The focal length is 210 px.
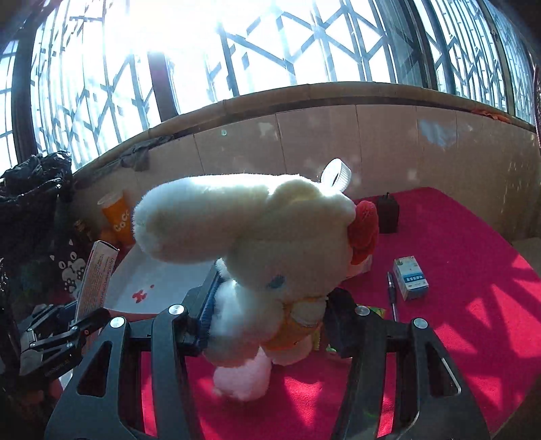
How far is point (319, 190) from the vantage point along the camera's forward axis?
0.070 meters

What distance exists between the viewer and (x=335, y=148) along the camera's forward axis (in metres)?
0.467

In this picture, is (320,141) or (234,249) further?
(320,141)

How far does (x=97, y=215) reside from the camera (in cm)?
53.5

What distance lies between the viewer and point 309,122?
1.437ft

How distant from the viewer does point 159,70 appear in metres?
0.450

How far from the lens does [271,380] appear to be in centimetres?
19.2

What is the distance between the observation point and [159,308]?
1.049ft

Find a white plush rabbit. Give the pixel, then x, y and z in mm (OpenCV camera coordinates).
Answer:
[257, 234], at (-3, 4, 67)

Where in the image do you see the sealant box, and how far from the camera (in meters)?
(96, 278), 0.160 meters

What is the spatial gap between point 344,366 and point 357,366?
194mm

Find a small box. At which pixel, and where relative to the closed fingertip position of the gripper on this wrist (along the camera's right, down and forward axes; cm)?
(411, 278), offset (20.4, 4.5, 11.0)

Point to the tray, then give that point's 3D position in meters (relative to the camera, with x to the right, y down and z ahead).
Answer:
[159,278], at (-0.234, 0.122, 0.394)

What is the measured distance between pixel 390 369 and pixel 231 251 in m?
0.239

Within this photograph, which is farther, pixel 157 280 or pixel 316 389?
pixel 157 280

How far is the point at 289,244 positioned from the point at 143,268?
0.486 m

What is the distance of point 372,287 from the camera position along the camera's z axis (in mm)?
278

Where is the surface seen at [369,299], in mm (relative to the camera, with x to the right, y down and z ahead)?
(147, 113, 261)

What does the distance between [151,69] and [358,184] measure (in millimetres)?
721

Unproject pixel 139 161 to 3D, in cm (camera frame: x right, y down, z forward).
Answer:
(-32.8, -15.3, 44.6)
